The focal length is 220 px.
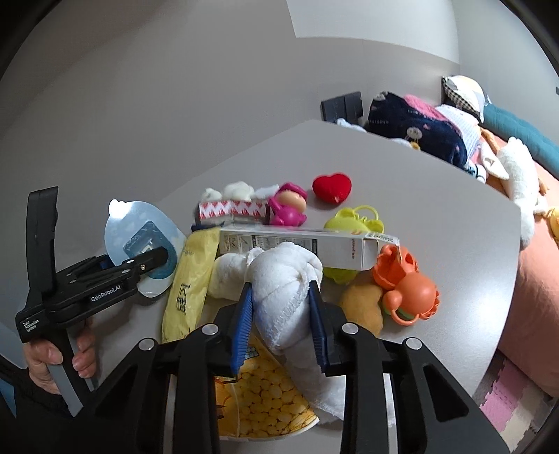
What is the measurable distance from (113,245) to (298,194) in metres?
0.203

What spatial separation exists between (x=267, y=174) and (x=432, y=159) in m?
0.288

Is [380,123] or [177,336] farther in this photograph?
[380,123]

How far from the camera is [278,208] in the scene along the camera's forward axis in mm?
219

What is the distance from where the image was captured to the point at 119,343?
175 millimetres

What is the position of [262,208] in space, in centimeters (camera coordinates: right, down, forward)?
(-2.0, -3.0, 23.7)

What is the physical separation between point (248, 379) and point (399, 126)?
0.612 metres

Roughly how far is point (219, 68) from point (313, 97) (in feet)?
0.817

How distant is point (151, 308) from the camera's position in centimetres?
20.3

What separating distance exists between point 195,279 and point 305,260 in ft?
0.319

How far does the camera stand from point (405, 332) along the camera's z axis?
0.141 m

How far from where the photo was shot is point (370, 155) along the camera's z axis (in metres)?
0.318

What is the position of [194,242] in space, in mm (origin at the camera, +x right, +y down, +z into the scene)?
(-80, 6, 188)

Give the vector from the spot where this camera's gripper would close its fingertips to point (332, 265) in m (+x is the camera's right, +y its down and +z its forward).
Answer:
(0.038, -0.013, 0.032)

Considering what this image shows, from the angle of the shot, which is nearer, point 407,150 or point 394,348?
point 394,348

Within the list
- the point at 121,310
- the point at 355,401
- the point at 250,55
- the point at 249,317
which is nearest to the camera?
the point at 355,401

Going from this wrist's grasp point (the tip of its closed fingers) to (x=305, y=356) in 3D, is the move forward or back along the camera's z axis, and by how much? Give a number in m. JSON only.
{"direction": "back", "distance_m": 0.032}

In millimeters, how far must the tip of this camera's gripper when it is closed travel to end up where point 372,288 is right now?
73

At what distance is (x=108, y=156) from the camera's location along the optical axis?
9.85 inches

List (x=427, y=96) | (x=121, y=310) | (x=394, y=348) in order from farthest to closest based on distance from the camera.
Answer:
(x=427, y=96) > (x=121, y=310) > (x=394, y=348)

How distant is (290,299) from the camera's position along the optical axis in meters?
0.104

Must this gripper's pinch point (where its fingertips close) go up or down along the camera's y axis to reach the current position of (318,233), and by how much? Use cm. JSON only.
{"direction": "up", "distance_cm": 3.8}

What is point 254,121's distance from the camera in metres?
0.396

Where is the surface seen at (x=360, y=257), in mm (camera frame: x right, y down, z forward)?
(59, 16, 152)

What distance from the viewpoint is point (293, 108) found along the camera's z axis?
432 millimetres

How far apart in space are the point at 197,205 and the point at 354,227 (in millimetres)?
240

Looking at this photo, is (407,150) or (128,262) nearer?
(128,262)
